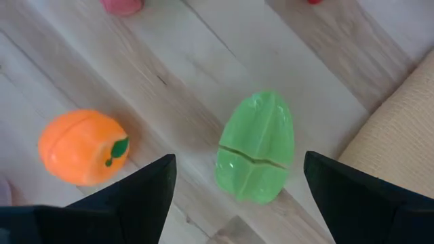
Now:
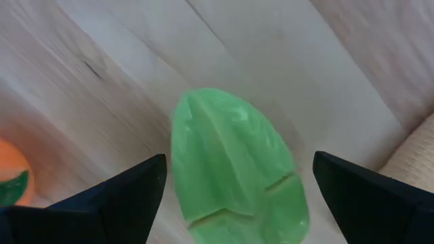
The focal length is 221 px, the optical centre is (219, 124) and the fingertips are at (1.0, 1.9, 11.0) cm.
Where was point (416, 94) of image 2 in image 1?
[373, 86]
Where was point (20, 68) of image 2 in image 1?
[122, 80]
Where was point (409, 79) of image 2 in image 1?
[366, 76]
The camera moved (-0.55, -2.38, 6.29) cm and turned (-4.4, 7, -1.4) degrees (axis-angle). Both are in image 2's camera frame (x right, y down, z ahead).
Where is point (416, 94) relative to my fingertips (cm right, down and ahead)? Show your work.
Match in image 1: (373, 86)
Lens distortion: small
Corrected for the turn = (373, 86) rotated by (4.4, -7, 1.4) degrees = (339, 75)
Parallax in x = 339 − 416 = -77 px
Pixels from centre = 339 − 219 = 120 px
Depth = (focal length × move right − pixels from centre × move ahead) ÷ parallax = (221 × (-0.55) − 120 × 6.29) ÷ (-77) = (-121.55 − 754.8) ÷ (-77) = -876.35 ÷ (-77) = 11.4 cm
Right of the camera = (x − centre x) × depth ÷ focal length = (416 − 219) × 11.4 ÷ 221 = 10.2 cm
Down from the camera = (y − centre y) × depth ÷ focal length = (94 − 124) × 11.4 ÷ 221 = -1.5 cm
From the fingertips = (right, down, depth) − fingertips = (10.2, -1.5, 11.4) − (1.0, 1.9, 11.0) = (9.2, -3.4, 0.4) cm
If I closed now, would that point be between the fingertips? no
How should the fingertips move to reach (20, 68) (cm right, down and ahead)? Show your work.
Match in image 1: (122, 80)
Lens distortion: small
Corrected for the turn = (122, 80) rotated by (4.4, -7, 1.4) degrees = (87, 56)
Parallax in x = 87 − 20 = 67 px
Pixels from centre = 87 − 219 = -132 px
Depth = (focal length × move right − pixels from centre × move ahead) ÷ parallax = (221 × (-0.55) − (-132) × 6.29) ÷ 67 = (-121.55 − (-830.28)) ÷ 67 = 708.73 ÷ 67 = 10.6 cm
Right of the camera ≈ -9.7 cm
Down from the camera ≈ -2.7 cm
From the fingertips = (right, down, depth) − fingertips = (-9.7, -2.7, 10.6) − (1.0, 1.9, 11.0) = (-10.7, -4.6, -0.4) cm
If I closed now, would that point be between the fingertips? no
